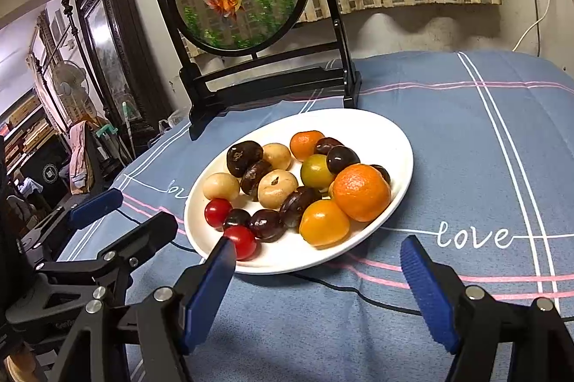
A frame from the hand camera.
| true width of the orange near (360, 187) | 4.4 centimetres |
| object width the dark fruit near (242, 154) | 4.4 centimetres |
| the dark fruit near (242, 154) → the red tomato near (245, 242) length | 10.6 centimetres |
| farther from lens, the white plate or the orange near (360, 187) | the white plate |
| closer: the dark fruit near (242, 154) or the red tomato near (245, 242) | the red tomato |
